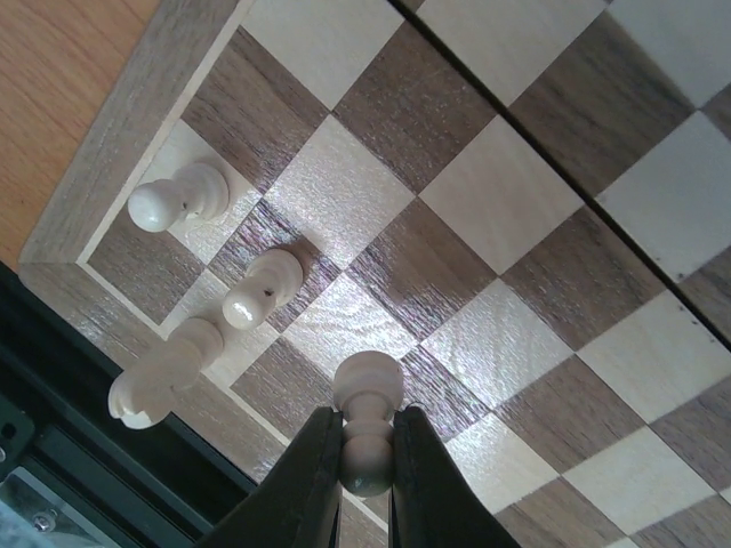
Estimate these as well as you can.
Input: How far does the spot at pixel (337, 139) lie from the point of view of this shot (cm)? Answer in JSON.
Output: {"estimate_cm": 11.5}
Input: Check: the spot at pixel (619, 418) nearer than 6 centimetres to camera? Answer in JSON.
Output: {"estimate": false}
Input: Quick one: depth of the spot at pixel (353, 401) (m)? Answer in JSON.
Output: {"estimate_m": 0.092}
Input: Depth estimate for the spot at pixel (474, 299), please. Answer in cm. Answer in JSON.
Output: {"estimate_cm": 12.2}
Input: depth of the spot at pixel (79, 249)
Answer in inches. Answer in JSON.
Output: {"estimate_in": 5.6}
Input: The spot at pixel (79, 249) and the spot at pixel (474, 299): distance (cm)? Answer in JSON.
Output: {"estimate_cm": 12.4}
